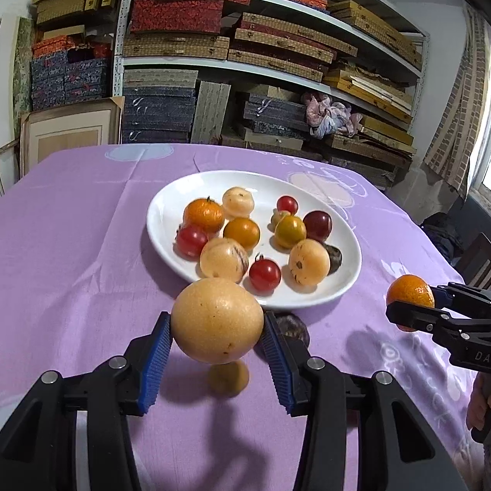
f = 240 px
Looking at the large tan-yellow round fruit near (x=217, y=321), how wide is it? About 42 mm.
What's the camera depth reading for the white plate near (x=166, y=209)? That's 280 mm.
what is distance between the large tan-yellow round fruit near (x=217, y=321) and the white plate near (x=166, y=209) Straight line: 209 mm.
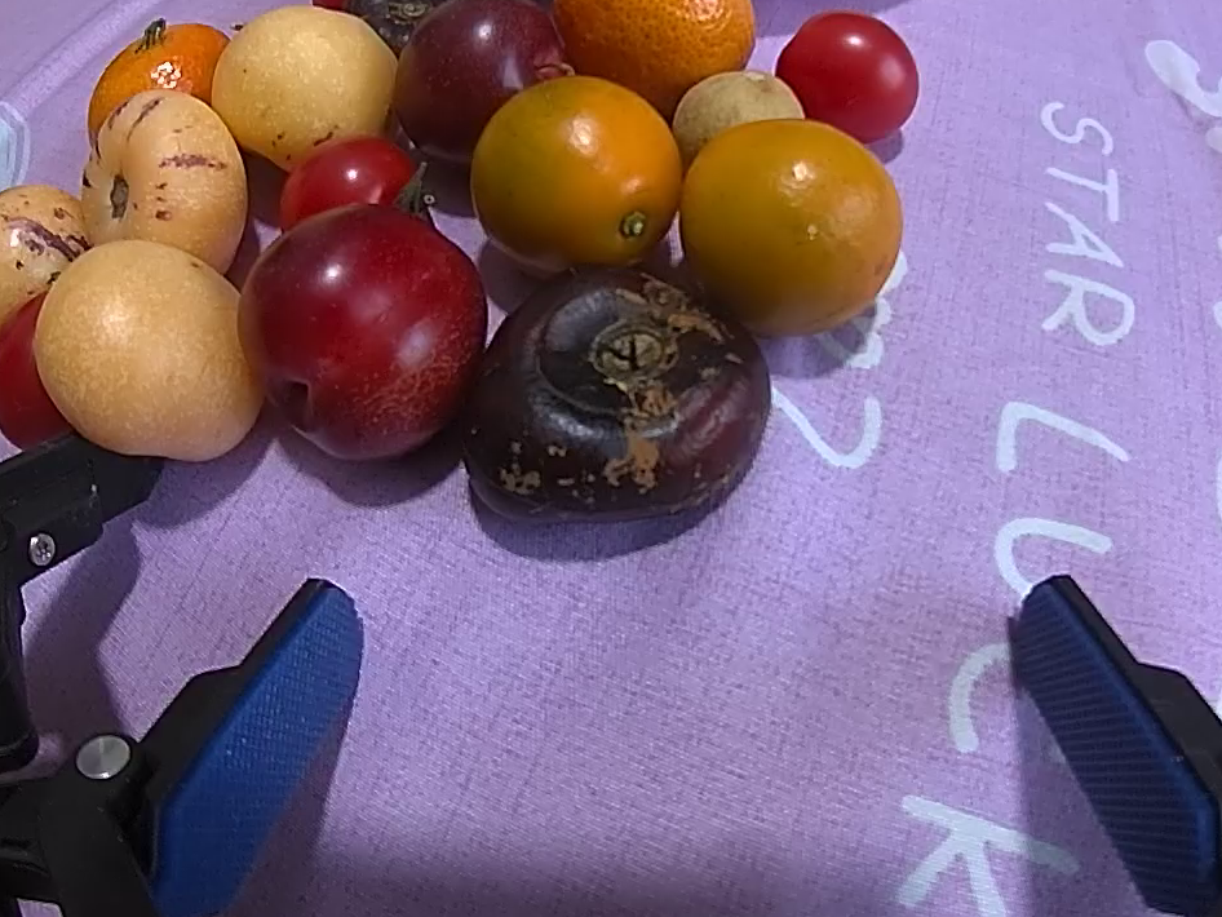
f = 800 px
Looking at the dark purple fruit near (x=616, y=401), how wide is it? About 45 mm.
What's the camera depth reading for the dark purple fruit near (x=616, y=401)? That's 114 mm.
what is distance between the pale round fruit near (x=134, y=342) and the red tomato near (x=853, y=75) Straight line: 151 mm.
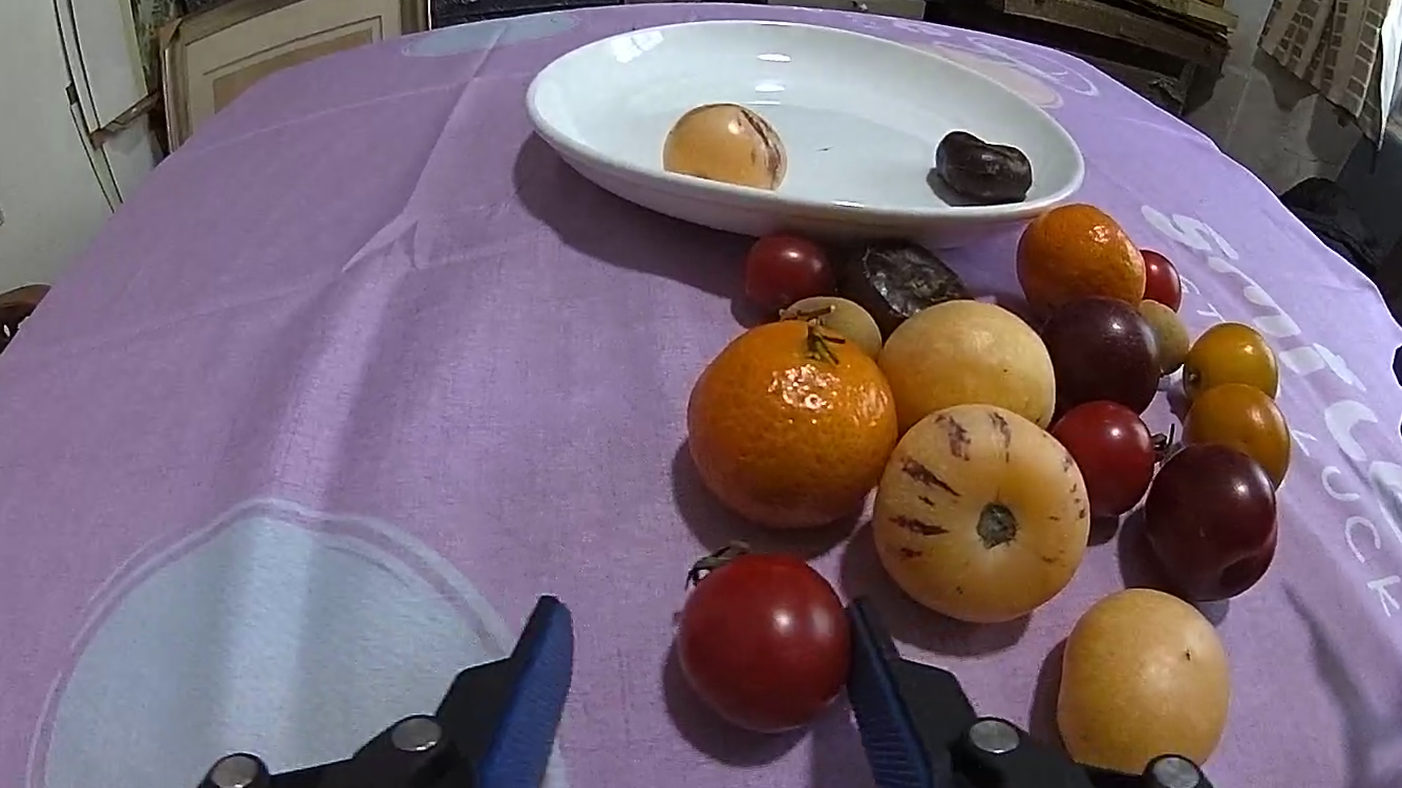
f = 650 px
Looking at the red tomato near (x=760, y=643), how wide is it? About 31 mm.
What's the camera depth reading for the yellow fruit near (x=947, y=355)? That's 138 mm.
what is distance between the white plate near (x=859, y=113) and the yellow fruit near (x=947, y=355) Straight line: 245 mm.
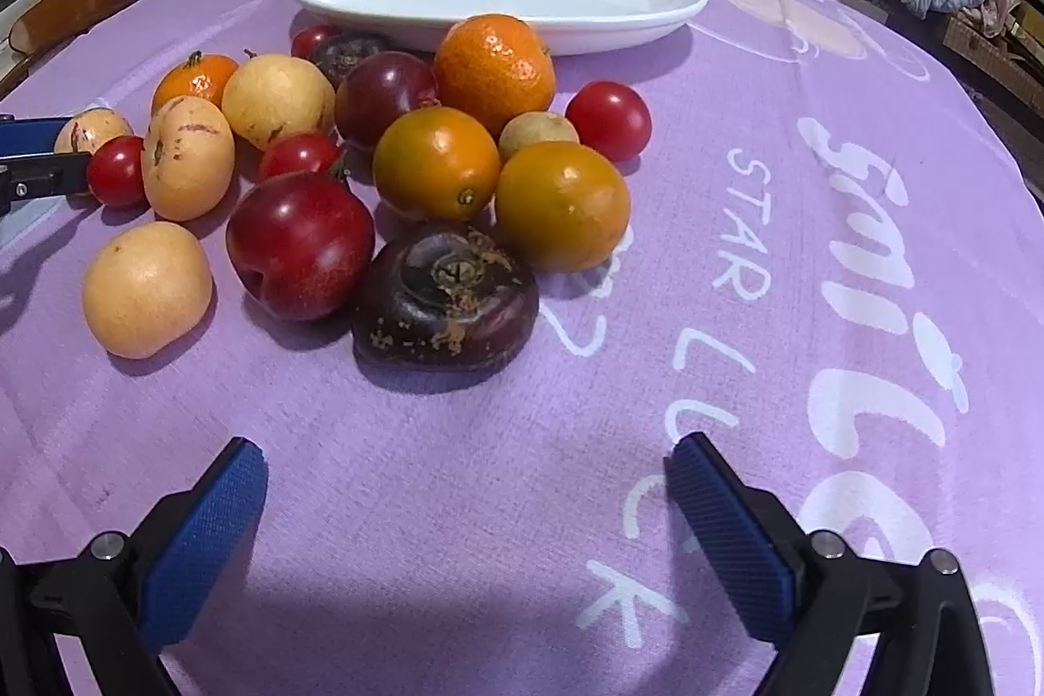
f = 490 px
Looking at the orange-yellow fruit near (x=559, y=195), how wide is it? About 37 mm.
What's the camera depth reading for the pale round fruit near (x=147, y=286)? That's 118 mm.
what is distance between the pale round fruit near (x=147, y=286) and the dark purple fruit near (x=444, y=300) Straight line: 86 mm.
